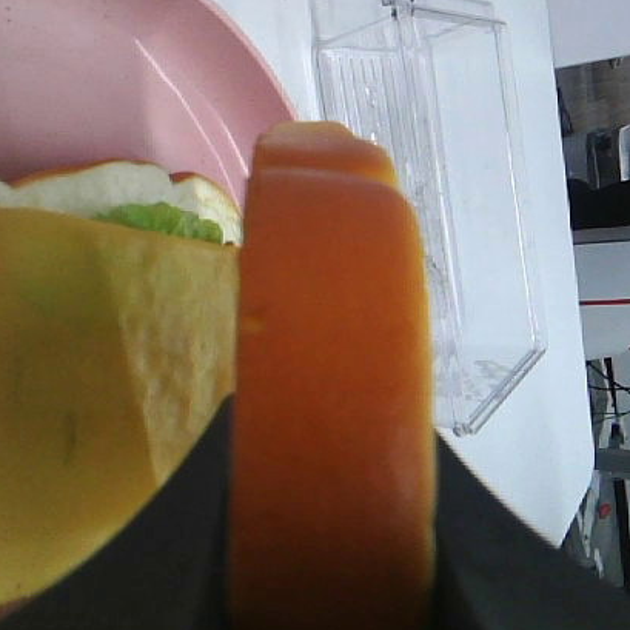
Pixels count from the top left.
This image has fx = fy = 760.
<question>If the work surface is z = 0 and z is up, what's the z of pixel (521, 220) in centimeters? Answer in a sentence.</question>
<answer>Its height is 5 cm.</answer>
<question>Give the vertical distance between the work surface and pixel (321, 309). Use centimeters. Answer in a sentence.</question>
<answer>It's 14 cm up.</answer>
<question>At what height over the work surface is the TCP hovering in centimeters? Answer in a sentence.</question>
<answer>The drop is 11 cm.</answer>
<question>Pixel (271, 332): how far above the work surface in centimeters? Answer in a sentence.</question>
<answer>It's 14 cm up.</answer>
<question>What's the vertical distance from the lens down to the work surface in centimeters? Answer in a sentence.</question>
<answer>The camera is at 18 cm.</answer>
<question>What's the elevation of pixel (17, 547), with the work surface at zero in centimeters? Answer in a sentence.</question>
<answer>It's 4 cm up.</answer>
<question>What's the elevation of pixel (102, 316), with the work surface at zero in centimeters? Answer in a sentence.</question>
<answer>It's 4 cm up.</answer>
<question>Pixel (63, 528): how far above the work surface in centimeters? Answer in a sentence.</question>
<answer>It's 4 cm up.</answer>
